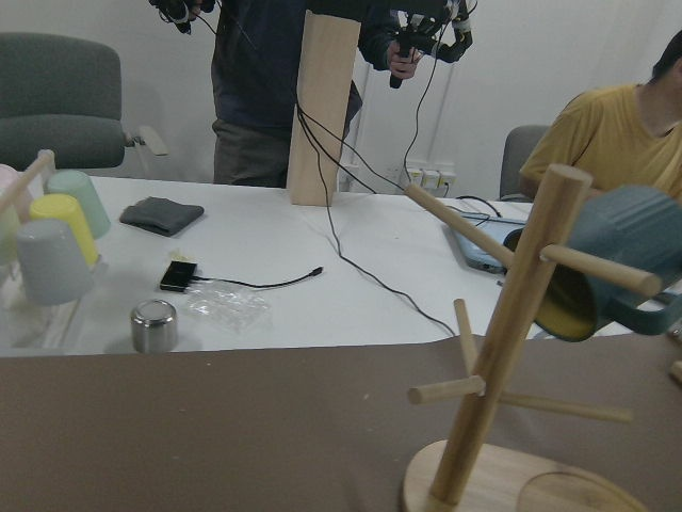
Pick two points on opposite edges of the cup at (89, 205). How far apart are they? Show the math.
Actual size ≈ 10.4 cm
Opposite edges: (57, 173), (109, 225)
Apparent size = √((109 − 57)² + (225 − 173)²) = 74 px
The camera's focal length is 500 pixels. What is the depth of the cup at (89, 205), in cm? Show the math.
Distance = focal length × actual size / apparent size = 500 × 10.4 / 74 = 70.3 cm
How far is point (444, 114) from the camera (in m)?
2.553
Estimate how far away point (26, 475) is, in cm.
36.4
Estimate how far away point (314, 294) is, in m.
0.836
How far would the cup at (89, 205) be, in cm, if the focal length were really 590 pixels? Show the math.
Distance = focal length × actual size / apparent size = 590 × 10.4 / 74 = 82.9 cm
